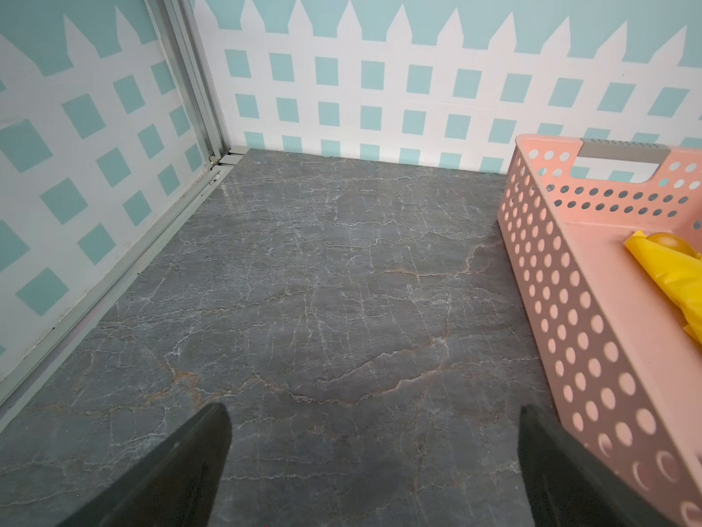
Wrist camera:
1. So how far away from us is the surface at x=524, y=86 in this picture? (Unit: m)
0.344 m
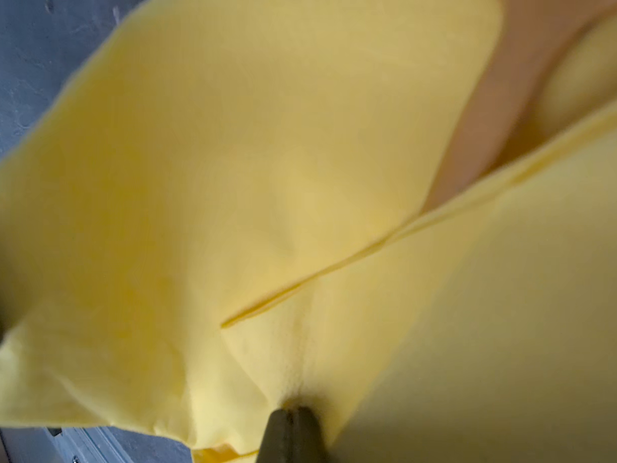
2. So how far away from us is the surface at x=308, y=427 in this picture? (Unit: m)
0.082 m
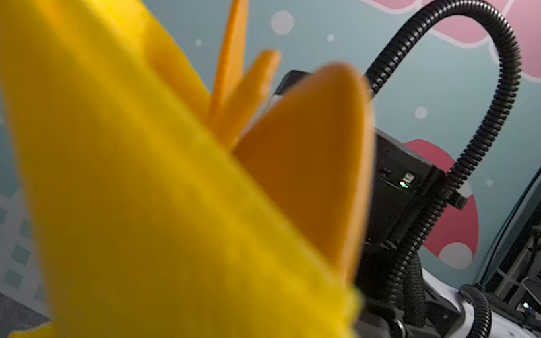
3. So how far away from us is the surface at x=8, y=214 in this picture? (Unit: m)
0.703 m
